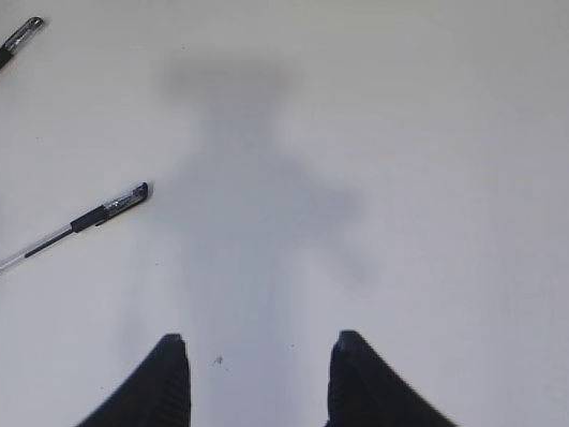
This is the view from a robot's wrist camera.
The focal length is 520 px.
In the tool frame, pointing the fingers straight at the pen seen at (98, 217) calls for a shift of 4.7 in to the left and 3.4 in down.
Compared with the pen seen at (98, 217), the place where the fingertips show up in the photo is lower.
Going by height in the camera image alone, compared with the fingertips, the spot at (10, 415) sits lower.
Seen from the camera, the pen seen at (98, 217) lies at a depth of 16.5 in.
